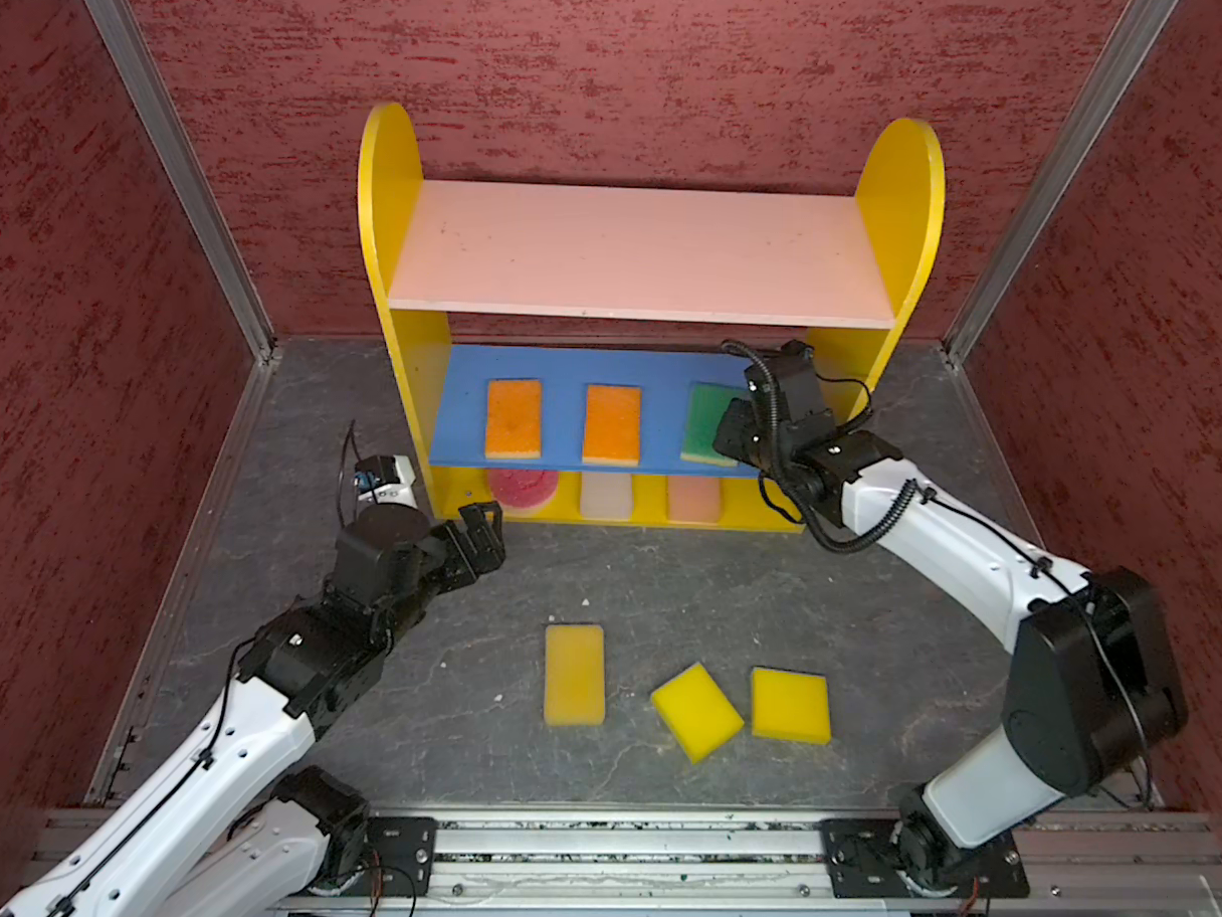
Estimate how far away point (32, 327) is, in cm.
75.0
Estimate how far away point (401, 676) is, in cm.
87.8
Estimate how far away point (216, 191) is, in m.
1.057
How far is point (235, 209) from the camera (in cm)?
108.2
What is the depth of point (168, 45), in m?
0.899
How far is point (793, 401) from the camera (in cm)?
67.6
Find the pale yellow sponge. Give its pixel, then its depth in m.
(574, 659), 0.879 m
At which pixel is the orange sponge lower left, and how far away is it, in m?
(610, 413), 0.937 m
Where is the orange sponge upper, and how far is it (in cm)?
(514, 408), 93.9 cm
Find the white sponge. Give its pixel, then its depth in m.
(605, 496), 0.996 m
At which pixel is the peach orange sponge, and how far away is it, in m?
(689, 499), 1.001 m
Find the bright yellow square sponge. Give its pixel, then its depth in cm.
(784, 706), 84.8 cm
